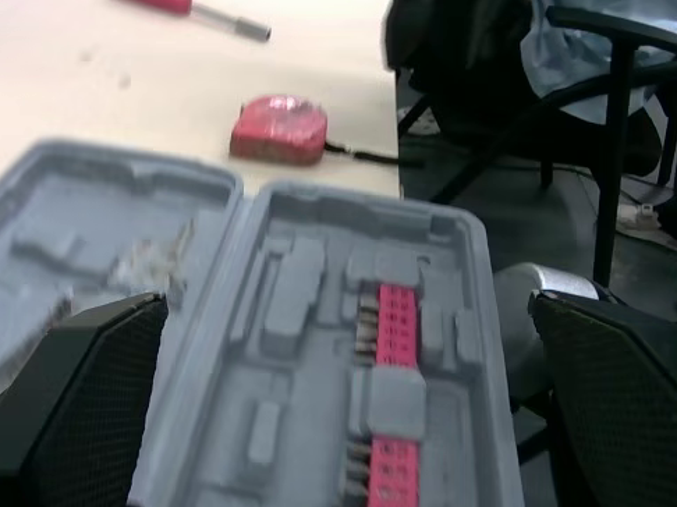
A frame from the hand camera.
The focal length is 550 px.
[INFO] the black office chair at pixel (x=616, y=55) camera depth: 34 in.
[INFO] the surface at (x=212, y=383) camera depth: 8 in.
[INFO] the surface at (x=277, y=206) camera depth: 12 in.
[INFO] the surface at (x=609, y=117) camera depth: 36 in.
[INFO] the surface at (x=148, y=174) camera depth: 11 in.
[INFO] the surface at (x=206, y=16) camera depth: 20 in.
